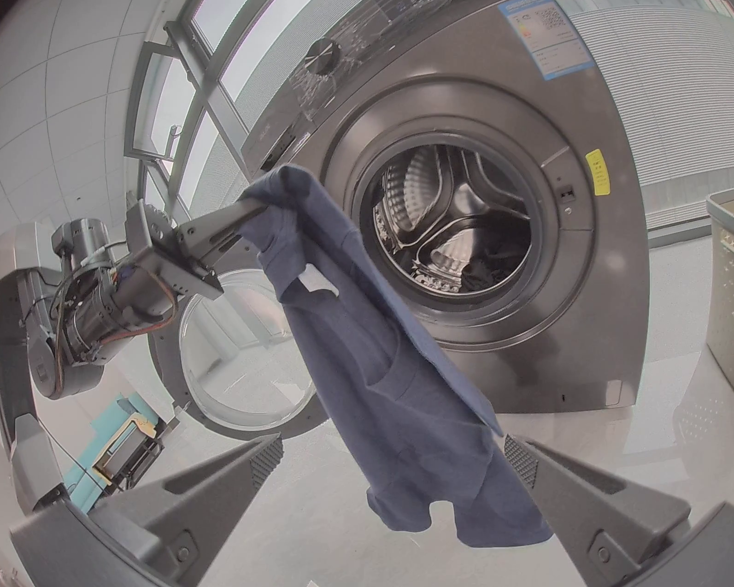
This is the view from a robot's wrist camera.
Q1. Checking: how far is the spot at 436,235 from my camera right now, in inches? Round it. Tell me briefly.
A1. From the viewpoint of this photo, the spot at 436,235 is 26 inches away.

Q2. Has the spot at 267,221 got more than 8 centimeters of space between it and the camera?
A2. Yes.

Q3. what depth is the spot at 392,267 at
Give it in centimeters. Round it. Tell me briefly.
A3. The spot at 392,267 has a depth from the camera of 51 centimeters.

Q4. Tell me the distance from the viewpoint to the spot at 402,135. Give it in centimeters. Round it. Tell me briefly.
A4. From the lens, the spot at 402,135 is about 30 centimeters away.

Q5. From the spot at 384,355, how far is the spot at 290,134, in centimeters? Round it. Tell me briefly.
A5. The Euclidean distance from the spot at 384,355 to the spot at 290,134 measures 41 centimeters.

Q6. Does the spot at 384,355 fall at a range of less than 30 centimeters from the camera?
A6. Yes.

